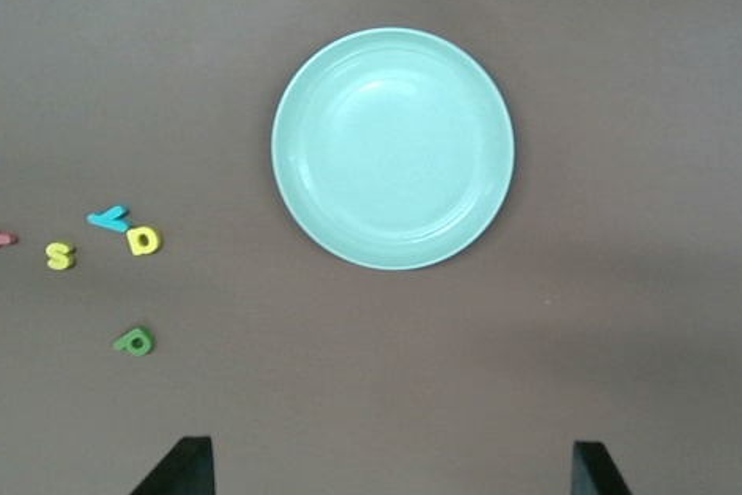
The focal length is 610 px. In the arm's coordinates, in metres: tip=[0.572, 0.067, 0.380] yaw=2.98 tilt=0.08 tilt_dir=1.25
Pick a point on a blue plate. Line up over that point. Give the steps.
Blue plate: pixel (394, 142)
Spot straight below the gripper: (427, 218)
Error right in the picture ≈ -0.027 m
Error up in the picture ≈ 0.067 m
Picture right, in the arm's axes = (cos(yaw), sin(yaw)) = (cos(2.98), sin(2.98)) = (-0.987, 0.161)
Picture up, in the arm's axes = (-sin(yaw), cos(yaw)) = (-0.161, -0.987)
Move = error right × picture right + error up × picture up = -0.027 × (-0.987, 0.161) + 0.067 × (-0.161, -0.987) = (0.016, -0.070) m
New position = tip + move = (0.572, 0.067) + (0.016, -0.070) = (0.588, -0.003) m
Length of the move = √(0.016² + (-0.070)²) = 0.072 m
Lined up before moving (within 0.02 m)? 0.072 ≥ 0.02, so no
